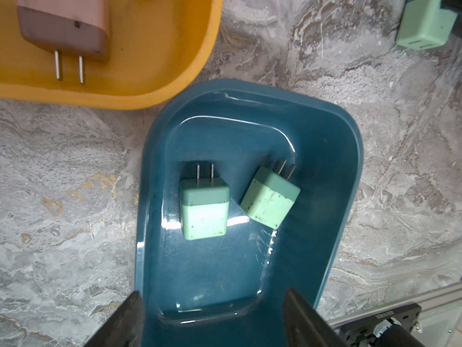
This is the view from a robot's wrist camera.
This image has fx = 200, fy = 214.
1. Please estimate how far the mint green plug near (x=271, y=196) lies ahead of the gripper tips along its pointing axis. Reply in plain English.
The mint green plug near (x=271, y=196): 94mm.
2. Along the approach direction, how far is the yellow plastic tray near (x=163, y=33) past the fingertips? Reply in plain English.
About 112mm.
3. Tell me if the tool tip is pointed at the yellow plastic tray near (x=163, y=33) with no more than 50mm of miss. (Y/N)
N
4. pointing line of jaws within 28mm of the mint green plug near (x=271, y=196)
(Y/N)
N
